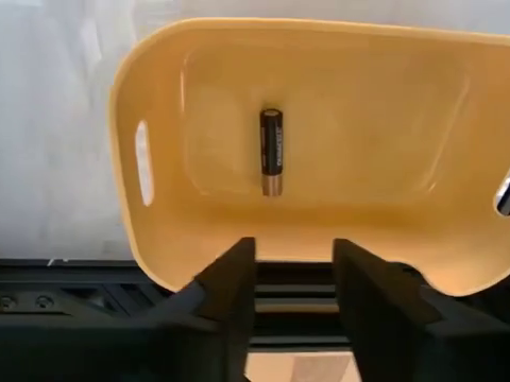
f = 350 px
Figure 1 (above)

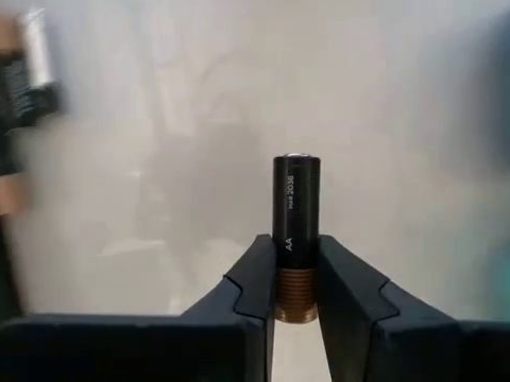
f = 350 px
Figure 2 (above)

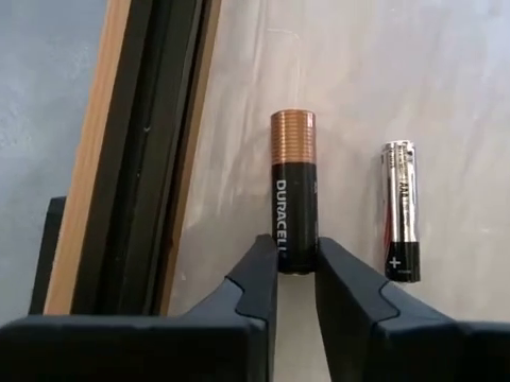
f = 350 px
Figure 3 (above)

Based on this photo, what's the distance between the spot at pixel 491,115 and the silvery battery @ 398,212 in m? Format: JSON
{"estimate_m": 0.047}
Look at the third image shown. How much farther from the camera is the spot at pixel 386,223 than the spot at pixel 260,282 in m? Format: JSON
{"estimate_m": 0.027}
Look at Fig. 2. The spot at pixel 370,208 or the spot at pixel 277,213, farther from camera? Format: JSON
{"estimate": "spot at pixel 370,208"}
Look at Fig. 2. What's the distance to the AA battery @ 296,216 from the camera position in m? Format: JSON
{"estimate_m": 0.093}
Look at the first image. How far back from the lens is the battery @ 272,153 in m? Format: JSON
{"estimate_m": 0.168}
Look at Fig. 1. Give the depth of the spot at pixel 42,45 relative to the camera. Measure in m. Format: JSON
{"estimate_m": 0.146}
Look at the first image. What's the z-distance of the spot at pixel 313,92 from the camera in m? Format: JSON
{"estimate_m": 0.160}
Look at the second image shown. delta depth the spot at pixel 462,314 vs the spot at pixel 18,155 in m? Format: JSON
{"estimate_m": 0.031}
